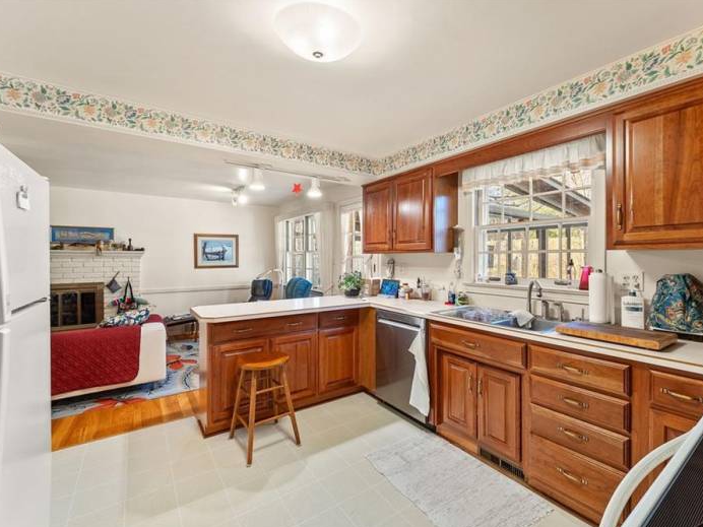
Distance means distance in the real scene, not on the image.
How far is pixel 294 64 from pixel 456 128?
1.47 meters

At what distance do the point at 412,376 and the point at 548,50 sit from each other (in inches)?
89.2

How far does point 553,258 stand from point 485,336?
918 millimetres

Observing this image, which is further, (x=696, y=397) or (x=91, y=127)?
(x=91, y=127)

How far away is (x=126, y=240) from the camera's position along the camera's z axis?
18.2 feet

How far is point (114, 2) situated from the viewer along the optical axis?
144 centimetres

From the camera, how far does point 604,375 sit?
1602mm

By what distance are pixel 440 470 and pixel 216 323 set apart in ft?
5.98

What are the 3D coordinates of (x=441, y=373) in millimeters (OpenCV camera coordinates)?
(667, 814, 2445)

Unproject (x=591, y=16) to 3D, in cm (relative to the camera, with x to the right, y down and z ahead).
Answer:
(108, -111, 149)

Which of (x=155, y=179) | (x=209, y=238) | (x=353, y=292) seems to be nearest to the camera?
(x=353, y=292)

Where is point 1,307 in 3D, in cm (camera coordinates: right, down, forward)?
(-84, 11, 82)

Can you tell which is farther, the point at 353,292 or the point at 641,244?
the point at 353,292

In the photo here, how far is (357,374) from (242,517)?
164 cm

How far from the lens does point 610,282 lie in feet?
6.49

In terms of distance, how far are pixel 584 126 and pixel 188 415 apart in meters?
3.64

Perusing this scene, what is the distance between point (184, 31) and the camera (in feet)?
5.31

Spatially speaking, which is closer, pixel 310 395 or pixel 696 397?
pixel 696 397

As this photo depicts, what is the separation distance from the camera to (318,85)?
2.10 m

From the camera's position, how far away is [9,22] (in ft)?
5.15

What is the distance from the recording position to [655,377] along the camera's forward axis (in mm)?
1446

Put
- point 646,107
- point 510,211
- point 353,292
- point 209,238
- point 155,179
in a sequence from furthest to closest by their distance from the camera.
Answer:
point 209,238 → point 155,179 → point 353,292 → point 510,211 → point 646,107

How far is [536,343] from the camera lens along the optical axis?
1.88 metres
